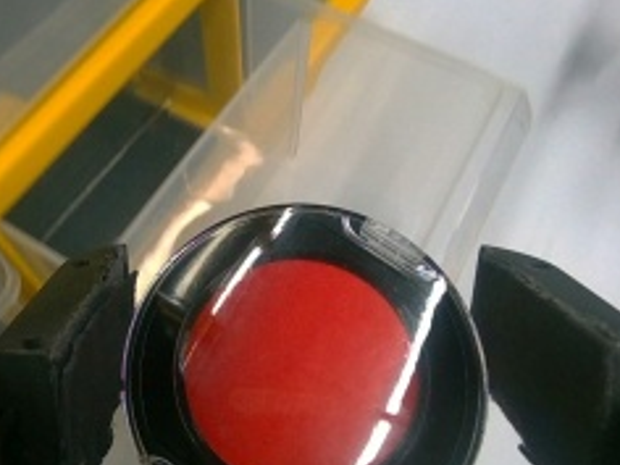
How wide is the red disc, so I know how far to open the claw? [millimeters] Number only.
33
